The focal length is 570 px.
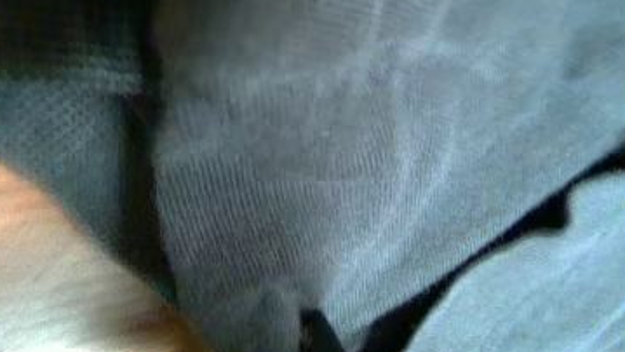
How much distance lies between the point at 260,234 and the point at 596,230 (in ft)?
0.414

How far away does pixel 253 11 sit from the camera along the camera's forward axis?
0.072 meters

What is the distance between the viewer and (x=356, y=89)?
3.63 inches

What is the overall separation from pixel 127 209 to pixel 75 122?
0.015 m

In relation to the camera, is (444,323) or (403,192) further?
(444,323)

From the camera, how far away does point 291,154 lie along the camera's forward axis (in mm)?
88

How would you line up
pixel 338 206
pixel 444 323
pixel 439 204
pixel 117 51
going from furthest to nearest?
pixel 444 323 > pixel 439 204 > pixel 338 206 > pixel 117 51

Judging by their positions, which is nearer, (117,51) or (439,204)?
(117,51)

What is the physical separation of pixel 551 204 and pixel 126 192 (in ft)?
0.386

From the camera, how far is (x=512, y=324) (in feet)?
0.567

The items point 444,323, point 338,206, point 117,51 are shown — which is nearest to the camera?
point 117,51

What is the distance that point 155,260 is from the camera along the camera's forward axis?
3.19 inches

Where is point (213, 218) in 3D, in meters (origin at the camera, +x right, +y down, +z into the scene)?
(-0.015, 0.006, 0.083)

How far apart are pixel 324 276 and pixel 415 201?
0.027 m

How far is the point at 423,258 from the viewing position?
12.9 centimetres

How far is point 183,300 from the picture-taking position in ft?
0.276

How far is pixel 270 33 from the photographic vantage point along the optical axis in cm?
7.5

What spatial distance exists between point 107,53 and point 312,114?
0.034 metres

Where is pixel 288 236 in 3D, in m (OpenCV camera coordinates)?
(-0.004, 0.010, 0.093)

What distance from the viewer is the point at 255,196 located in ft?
0.283

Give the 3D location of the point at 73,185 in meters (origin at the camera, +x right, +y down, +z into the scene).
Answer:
(-0.030, 0.001, 0.070)

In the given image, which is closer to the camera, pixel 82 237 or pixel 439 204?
pixel 82 237

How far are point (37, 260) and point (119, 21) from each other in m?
0.031
